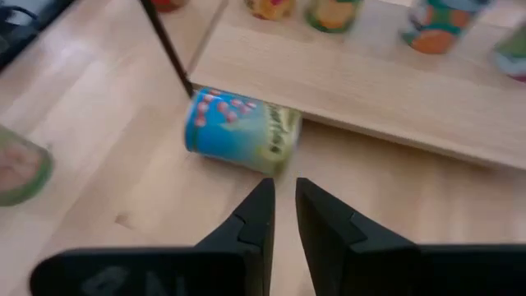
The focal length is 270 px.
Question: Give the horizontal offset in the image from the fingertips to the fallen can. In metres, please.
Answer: Left 0.030 m

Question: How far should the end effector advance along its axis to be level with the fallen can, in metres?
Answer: 0.131 m

